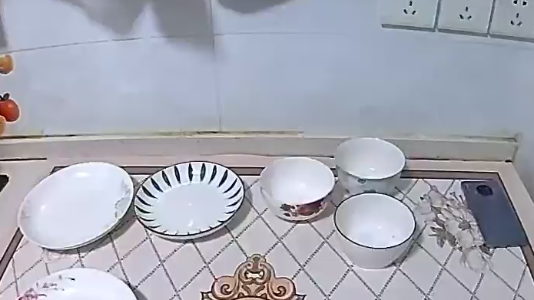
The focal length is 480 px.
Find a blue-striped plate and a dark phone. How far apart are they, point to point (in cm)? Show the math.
Blue-striped plate: pixel (190, 200), depth ≈ 76.1 cm
Dark phone: pixel (495, 213), depth ≈ 76.2 cm
Difference across the image ≈ 50.6 cm
Depth difference = 76.2 - 76.1 = 0.1 cm
Straight-line distance = √(difference across the image² + depth difference²) = √(50.6² + 0.1²) = 50.6 cm
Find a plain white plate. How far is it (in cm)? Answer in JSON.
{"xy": [76, 206], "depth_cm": 73.6}
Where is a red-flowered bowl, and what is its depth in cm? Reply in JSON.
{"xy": [297, 186], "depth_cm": 74.3}
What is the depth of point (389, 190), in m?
0.76
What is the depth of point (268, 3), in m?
0.68
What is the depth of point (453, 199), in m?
0.79
